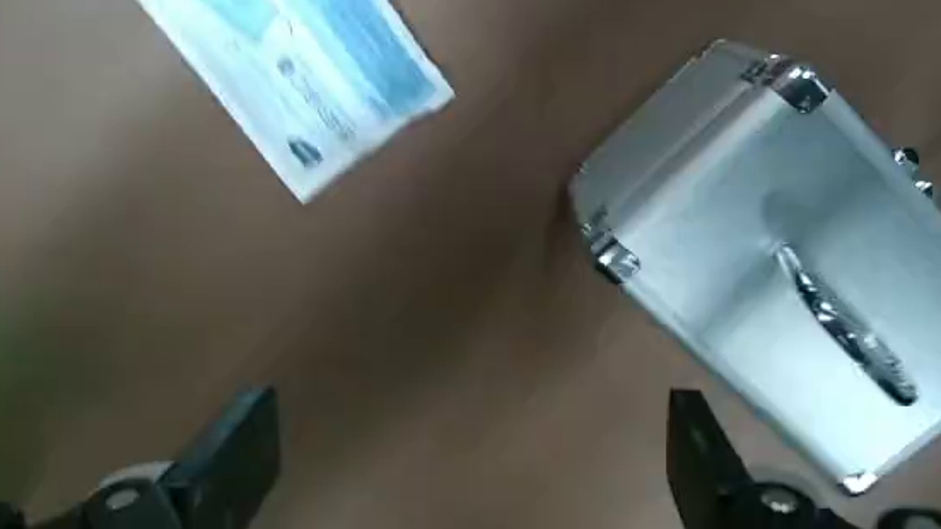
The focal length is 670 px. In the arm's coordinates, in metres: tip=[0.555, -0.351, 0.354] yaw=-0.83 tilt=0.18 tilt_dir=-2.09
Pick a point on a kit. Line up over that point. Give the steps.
Kit: pixel (817, 277)
Spot straight below the gripper: (482, 113)
Gap right in the picture ≈ 0.187 m
Gap up in the picture ≈ -0.067 m
Picture right, in the arm's axes = (cos(yaw), sin(yaw)) = (cos(-0.83), sin(-0.83)) = (0.675, -0.738)
Picture up, in the arm's axes = (-sin(yaw), cos(yaw)) = (0.738, 0.675)
Move = gap right × picture right + gap up × picture up = 0.187 × (0.675, -0.738) + (-0.067) × (0.738, 0.675) = (0.077, -0.183) m
New position = tip + move = (0.555, -0.351) + (0.077, -0.183) = (0.632, -0.534) m
Distance to move = √(0.077² + (-0.183)²) = 0.199 m
Lined up to begin with (within 0.02 m)? 0.199 ≥ 0.02, so no
